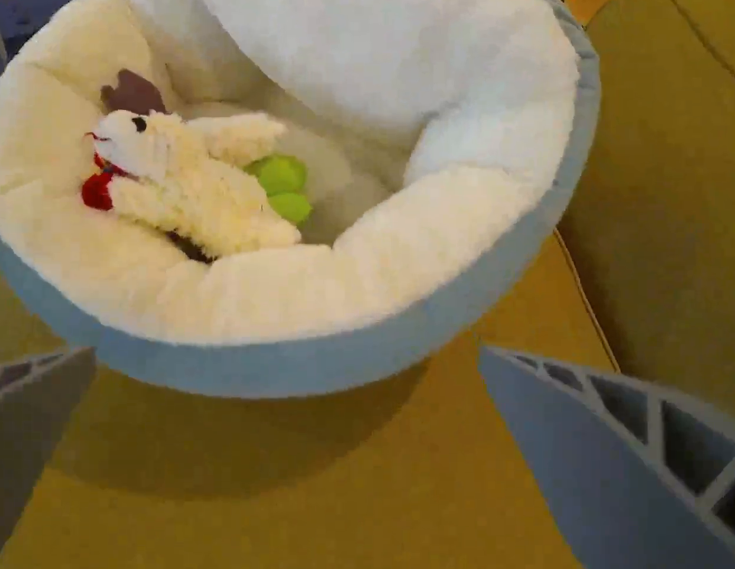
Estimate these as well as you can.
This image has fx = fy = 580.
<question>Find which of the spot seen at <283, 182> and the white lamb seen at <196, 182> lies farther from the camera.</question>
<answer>The spot seen at <283, 182></answer>
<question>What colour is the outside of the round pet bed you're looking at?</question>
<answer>Light greyish blue</answer>
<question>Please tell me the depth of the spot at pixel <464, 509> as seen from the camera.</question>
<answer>479 mm</answer>
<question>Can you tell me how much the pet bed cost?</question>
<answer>I can't tell what the pet bed cost from the photo.</answer>
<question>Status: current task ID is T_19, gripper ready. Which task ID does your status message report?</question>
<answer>The status message reports task ID T_19.</answer>
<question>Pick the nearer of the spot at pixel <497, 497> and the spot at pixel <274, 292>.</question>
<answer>The spot at pixel <274, 292></answer>
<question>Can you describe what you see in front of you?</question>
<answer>A round pet bed with a fluffy lining sits on a yellowish-brown couch-like surface, holding a plush lamb and some other toys, with my two gripper fingers in the foreground.</answer>
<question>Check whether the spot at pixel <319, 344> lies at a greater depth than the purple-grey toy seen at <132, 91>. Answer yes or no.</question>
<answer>No</answer>
